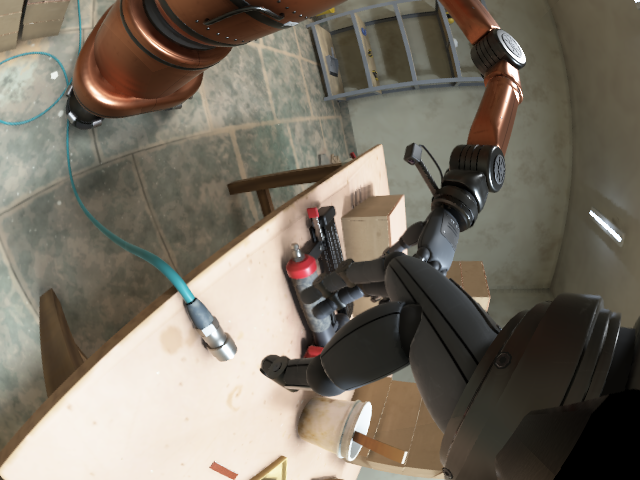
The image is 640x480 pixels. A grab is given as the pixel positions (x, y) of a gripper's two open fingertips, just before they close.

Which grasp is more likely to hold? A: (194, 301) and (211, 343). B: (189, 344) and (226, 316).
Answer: B

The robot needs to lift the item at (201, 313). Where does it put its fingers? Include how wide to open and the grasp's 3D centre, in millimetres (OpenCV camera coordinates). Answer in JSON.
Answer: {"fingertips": [[184, 331], [216, 306]], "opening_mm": 42, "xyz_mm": [-107, 70, 197]}

